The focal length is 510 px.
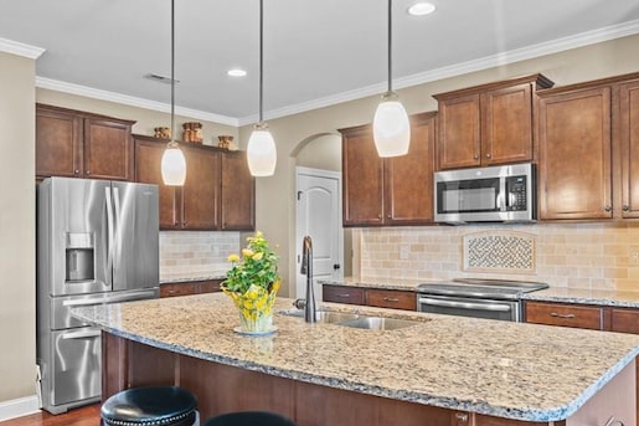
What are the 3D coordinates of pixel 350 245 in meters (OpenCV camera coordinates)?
(0.41, 0.43, 6.78)

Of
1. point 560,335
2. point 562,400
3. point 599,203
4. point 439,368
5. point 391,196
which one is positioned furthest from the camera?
point 391,196

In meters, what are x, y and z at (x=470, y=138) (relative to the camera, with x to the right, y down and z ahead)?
(1.17, -0.58, 3.99)

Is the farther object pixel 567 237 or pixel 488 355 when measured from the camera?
pixel 567 237

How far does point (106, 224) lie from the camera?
409 centimetres

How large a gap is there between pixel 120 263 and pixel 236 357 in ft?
9.26

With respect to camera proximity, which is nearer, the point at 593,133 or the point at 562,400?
the point at 562,400

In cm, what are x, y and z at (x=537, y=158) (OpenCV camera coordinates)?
(156, -39, 370)

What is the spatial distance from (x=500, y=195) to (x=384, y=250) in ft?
4.63

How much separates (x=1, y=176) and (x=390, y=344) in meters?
3.18

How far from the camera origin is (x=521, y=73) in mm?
4026

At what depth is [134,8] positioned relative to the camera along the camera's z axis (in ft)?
10.4

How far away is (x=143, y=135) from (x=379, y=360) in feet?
13.3

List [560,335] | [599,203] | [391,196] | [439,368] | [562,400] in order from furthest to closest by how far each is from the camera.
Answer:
[391,196] → [599,203] → [560,335] → [439,368] → [562,400]

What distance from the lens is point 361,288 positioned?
14.3 ft

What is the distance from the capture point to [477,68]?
4.22 m

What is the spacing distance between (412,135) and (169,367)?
2.80 m

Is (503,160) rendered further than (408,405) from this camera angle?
Yes

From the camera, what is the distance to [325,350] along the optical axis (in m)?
1.79

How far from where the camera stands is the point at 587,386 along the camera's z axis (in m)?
1.37

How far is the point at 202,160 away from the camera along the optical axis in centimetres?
549

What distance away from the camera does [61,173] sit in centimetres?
429

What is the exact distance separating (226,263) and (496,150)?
349 cm
